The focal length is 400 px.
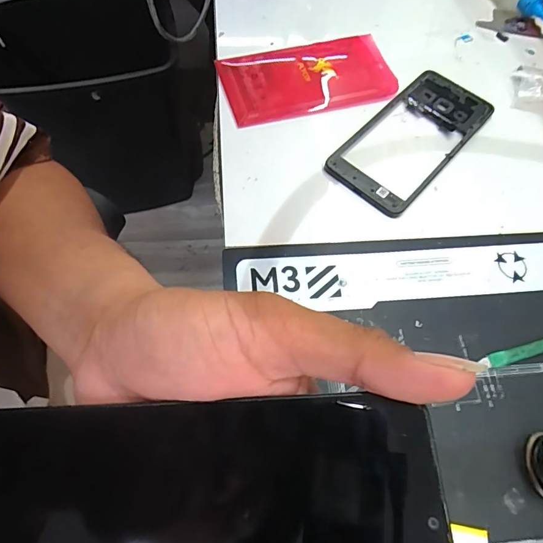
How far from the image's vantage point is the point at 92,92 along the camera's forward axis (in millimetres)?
756

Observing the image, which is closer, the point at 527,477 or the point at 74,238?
the point at 74,238

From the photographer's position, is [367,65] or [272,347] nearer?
[272,347]

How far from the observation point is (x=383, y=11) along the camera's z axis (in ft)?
1.745

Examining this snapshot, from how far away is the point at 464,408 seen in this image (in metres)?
0.258

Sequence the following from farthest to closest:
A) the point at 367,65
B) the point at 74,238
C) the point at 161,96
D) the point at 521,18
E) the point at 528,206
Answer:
1. the point at 161,96
2. the point at 521,18
3. the point at 367,65
4. the point at 528,206
5. the point at 74,238

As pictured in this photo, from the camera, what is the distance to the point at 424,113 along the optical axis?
367 mm

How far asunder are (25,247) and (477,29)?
48.9 cm

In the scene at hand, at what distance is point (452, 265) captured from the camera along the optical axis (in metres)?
0.299

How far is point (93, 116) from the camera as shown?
32.92 inches

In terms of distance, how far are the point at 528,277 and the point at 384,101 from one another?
0.197 metres

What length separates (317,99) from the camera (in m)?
0.356

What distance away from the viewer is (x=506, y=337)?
0.277m

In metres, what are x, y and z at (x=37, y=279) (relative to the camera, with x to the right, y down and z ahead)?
(-0.124, 0.004, 0.208)

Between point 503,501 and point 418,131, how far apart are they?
0.289 meters

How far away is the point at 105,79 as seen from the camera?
2.411 ft

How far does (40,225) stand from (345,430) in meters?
0.231

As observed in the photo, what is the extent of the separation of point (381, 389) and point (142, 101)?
83.2cm

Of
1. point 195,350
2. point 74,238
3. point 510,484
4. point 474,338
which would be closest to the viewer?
point 195,350

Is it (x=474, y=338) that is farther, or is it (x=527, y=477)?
(x=474, y=338)

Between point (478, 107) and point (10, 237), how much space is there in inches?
15.49

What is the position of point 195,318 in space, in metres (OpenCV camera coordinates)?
(-0.025, 0.015, 0.132)

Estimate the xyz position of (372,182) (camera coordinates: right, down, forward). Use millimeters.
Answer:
(81, -73, 324)
